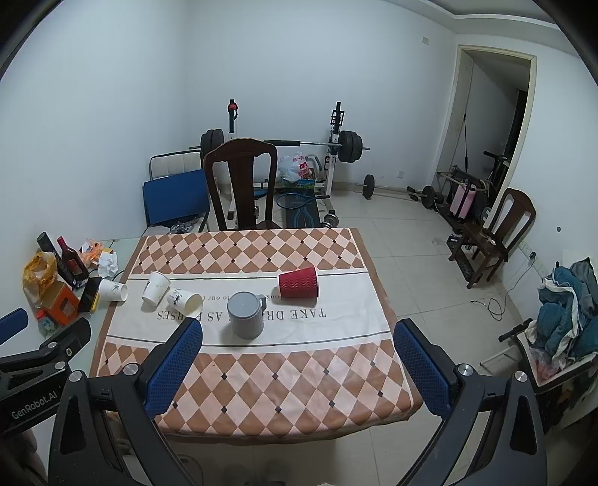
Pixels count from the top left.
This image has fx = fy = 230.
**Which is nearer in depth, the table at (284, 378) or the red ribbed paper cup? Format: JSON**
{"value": "table"}

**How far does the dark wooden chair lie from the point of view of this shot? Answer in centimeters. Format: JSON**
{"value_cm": 119.5}

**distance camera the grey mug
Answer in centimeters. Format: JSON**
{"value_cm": 46.6}

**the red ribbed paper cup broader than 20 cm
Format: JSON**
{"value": false}

